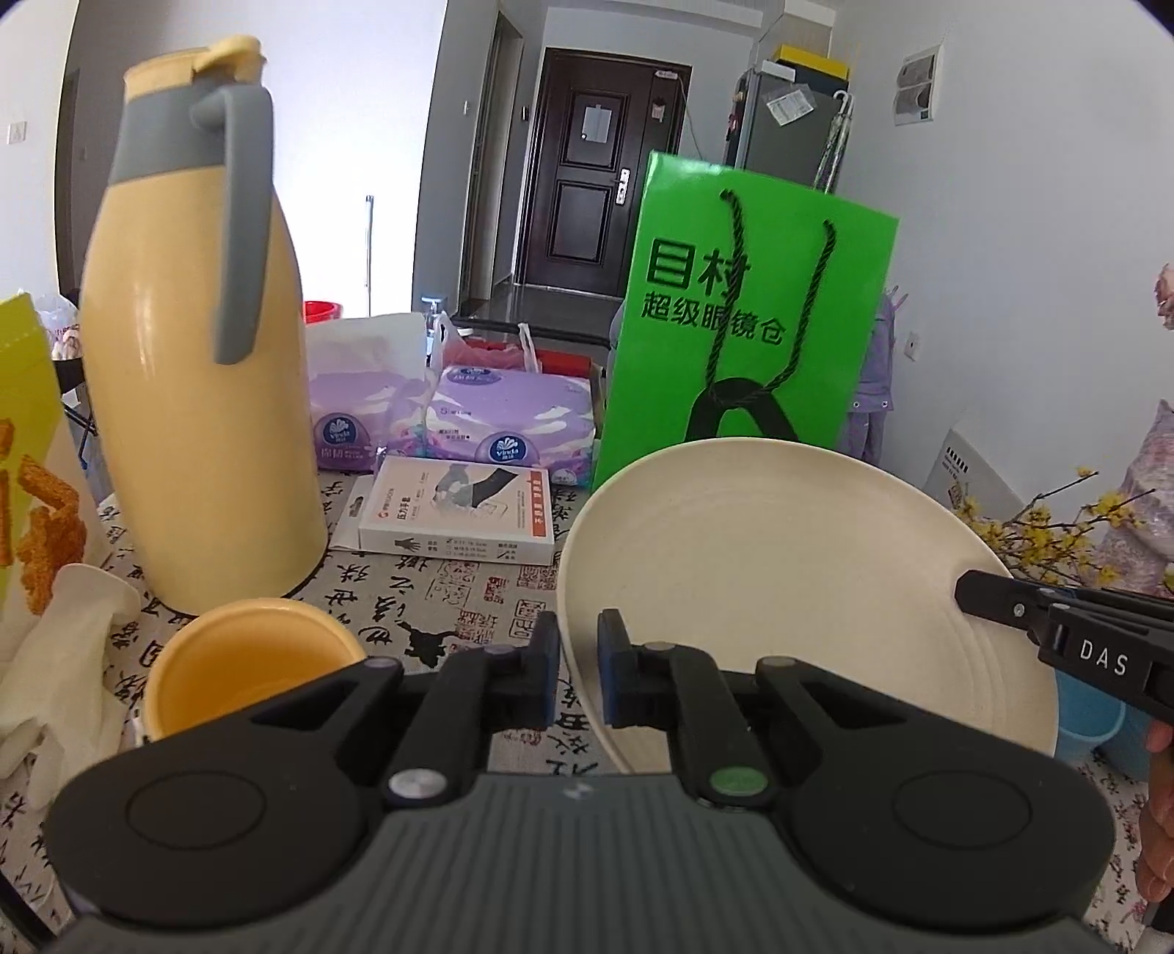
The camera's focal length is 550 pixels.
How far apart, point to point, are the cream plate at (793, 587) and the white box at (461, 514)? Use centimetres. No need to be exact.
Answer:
Estimated: 23 centimetres.
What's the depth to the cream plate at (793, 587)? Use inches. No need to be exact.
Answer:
9 inches, roughly.
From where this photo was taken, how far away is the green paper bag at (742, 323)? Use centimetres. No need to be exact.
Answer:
33 centimetres from the camera.
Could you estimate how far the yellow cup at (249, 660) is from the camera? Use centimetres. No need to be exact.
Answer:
It's roughly 20 centimetres from the lens.
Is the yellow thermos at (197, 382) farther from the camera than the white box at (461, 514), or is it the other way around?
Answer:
The white box, by depth.
